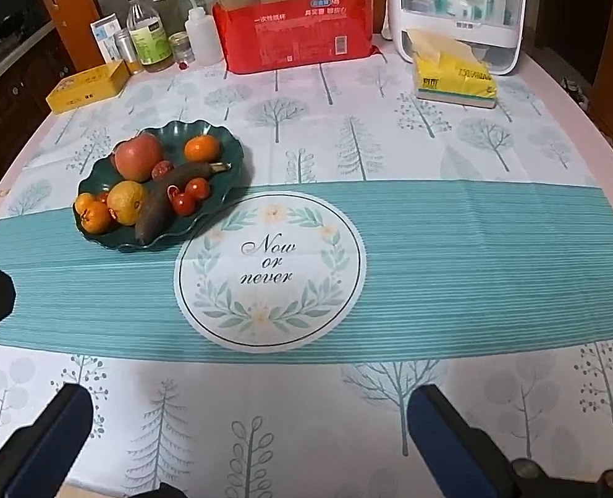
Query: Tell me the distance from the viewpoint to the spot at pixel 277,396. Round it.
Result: about 31 centimeters
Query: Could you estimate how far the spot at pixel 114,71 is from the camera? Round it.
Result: about 67 centimeters
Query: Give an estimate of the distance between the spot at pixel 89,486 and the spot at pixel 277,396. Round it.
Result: about 20 centimeters
